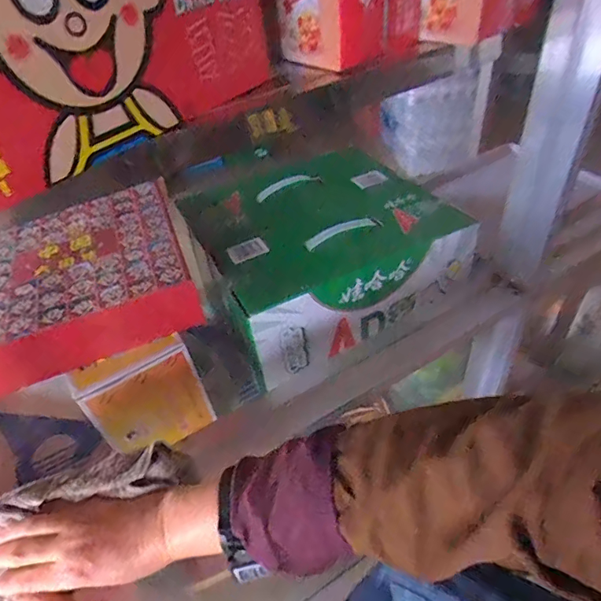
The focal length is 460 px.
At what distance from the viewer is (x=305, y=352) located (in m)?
0.595

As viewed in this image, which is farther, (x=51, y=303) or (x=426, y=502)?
(x=51, y=303)

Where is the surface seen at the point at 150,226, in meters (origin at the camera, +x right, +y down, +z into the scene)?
(-0.192, -0.094, 0.587)

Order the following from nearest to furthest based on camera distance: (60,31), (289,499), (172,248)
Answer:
(60,31)
(289,499)
(172,248)

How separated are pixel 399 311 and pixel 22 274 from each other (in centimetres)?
47.2

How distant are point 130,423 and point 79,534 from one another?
0.201 meters

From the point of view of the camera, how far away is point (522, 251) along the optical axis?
1.281 m

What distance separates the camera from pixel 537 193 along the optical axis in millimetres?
1077

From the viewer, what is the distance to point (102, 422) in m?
0.529

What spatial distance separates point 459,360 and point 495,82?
50.9 cm

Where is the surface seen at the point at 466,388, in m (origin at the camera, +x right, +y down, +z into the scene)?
(0.348, 0.186, 0.962)

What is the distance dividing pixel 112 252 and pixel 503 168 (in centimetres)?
85.4

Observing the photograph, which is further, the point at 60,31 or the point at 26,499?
the point at 26,499

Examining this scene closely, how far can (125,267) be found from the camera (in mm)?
533

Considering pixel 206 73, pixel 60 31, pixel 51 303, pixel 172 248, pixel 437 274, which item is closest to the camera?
pixel 60 31

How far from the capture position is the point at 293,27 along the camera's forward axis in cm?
41.8

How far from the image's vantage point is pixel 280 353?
57.4 centimetres

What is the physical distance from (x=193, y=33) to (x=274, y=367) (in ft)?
1.230

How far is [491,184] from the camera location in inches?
42.03

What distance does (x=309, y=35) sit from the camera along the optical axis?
0.410m

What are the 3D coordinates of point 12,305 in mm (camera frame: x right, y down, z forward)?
(-317, 6, 503)

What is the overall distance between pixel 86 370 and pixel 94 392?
0.028m

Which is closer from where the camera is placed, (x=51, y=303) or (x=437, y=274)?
(x=51, y=303)
